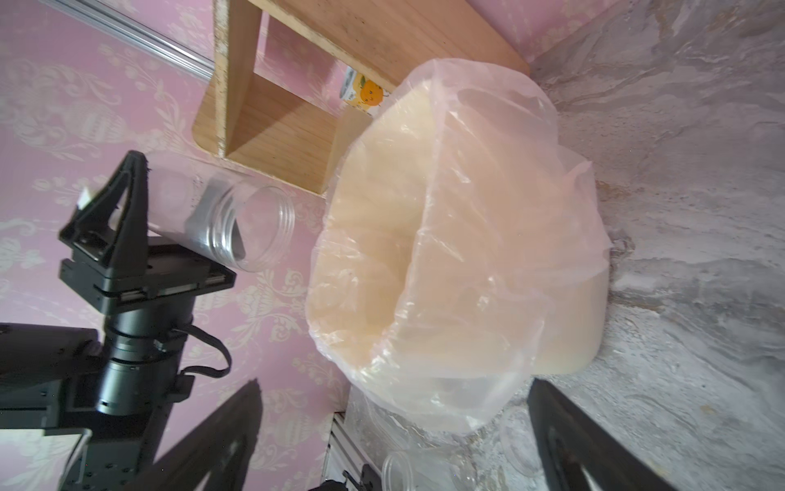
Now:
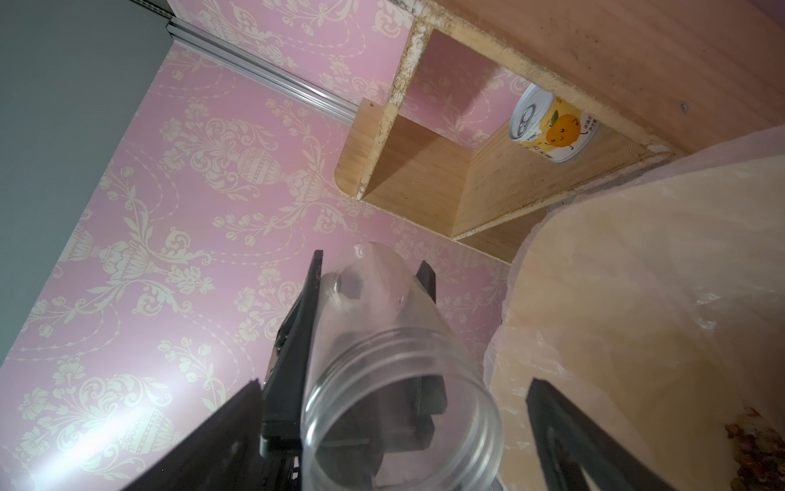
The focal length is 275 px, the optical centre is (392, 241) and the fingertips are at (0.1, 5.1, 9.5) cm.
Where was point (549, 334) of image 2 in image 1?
[354, 234]
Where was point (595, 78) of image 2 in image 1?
[361, 48]
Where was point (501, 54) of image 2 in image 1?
[287, 19]
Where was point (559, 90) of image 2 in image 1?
[337, 53]
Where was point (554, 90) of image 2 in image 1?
[334, 53]
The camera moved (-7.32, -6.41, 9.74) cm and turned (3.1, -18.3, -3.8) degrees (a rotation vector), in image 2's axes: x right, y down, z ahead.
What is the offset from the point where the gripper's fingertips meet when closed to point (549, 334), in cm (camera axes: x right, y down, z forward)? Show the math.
Match in image 1: (354, 234)
Lens distortion: small
With the camera's turn undone = (354, 234) rotated by (-3.1, 18.3, 3.8) degrees = (443, 249)
Disparity in x = 443 − 549 = -106 px
Pixels from centre = 443 − 392 = 51 px
Depth = (focal length × move right − pixels from centre × move ahead) ÷ disparity = (275 × (-7.32) − 51 × 9.74) ÷ (-106) = (-2013 − 496.74) ÷ (-106) = -2509.74 ÷ (-106) = 23.7 cm
Right of the camera ≈ 13.5 cm
Down from the camera ≈ 7.5 cm
Offset = (right, down, depth) − fingertips = (13.5, 7.5, 23.7) − (0.1, 5.1, 9.5) = (13.4, 2.4, 14.2) cm
Is that point where the fingertips would close? no
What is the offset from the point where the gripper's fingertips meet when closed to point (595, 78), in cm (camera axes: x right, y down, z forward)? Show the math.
Match in image 1: (361, 48)
Lens distortion: small
With the camera's turn undone = (361, 48) rotated by (-3.1, 18.3, 3.8) degrees = (462, 67)
Disparity in x = 462 − 595 = -133 px
Pixels from centre = 462 − 392 = 70 px
Depth = (focal length × move right − pixels from centre × move ahead) ÷ disparity = (275 × (-7.32) − 70 × 9.74) ÷ (-133) = (-2013 − 681.8) ÷ (-133) = -2694.8 ÷ (-133) = 20.3 cm
Right of the camera ≈ 15.0 cm
Down from the camera ≈ -11.2 cm
Offset = (right, down, depth) − fingertips = (15.0, -11.2, 20.3) − (0.1, 5.1, 9.5) = (14.9, -16.3, 10.8) cm
Is that point where the fingertips would close? no
